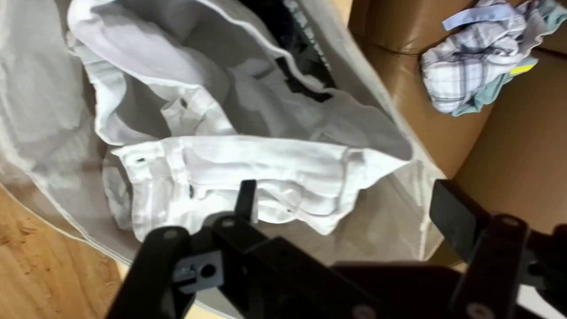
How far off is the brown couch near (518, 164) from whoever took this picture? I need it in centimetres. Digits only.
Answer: 105.5
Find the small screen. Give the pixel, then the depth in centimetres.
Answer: Not found
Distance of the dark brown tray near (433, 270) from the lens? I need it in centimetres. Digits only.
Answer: Not in the image
